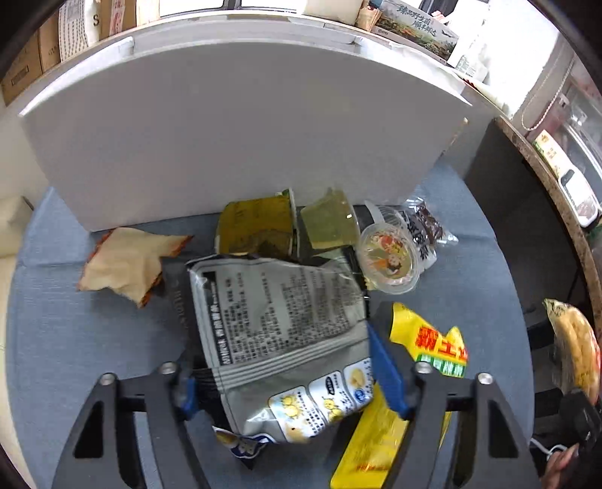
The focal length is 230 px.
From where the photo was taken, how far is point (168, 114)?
0.081 meters

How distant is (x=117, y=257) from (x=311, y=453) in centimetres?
16.5

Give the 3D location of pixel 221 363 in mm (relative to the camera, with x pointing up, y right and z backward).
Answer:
(-38, -28, -76)

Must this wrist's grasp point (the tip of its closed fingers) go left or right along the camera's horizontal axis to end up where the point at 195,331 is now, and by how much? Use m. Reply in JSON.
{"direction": "left", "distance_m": 0.038}

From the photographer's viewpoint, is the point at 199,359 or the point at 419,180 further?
the point at 419,180

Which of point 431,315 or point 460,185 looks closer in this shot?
point 431,315

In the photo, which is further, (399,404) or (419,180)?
(419,180)

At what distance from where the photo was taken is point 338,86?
0.088 metres

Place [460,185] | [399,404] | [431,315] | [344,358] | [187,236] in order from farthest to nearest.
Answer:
[460,185] > [431,315] > [187,236] > [344,358] > [399,404]

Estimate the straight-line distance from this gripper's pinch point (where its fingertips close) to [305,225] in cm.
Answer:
6.0

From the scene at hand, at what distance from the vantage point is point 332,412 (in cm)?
8.3

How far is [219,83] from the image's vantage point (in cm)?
7.5

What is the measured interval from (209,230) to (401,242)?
0.436 feet

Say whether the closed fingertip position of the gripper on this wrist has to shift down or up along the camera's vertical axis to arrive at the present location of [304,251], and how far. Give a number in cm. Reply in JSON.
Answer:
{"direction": "up", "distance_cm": 4.1}

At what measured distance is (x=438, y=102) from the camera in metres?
0.097

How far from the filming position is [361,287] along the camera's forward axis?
0.115m

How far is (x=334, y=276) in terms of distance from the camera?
10.8cm

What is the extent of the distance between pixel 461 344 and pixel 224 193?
18.8 cm

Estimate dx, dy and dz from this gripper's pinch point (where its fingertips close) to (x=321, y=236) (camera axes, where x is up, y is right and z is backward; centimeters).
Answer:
(5.0, 1.5, -1.4)

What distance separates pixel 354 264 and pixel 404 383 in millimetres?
64

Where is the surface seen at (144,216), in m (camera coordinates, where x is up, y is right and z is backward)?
(0.032, -0.111, -0.140)

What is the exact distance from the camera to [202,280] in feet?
0.268

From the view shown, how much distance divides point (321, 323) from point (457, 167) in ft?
2.184

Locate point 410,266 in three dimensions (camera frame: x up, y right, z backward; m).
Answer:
(-0.003, 0.074, -0.138)

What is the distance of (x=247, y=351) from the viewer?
3.23 inches

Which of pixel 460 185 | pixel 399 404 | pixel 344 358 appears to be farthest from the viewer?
pixel 460 185
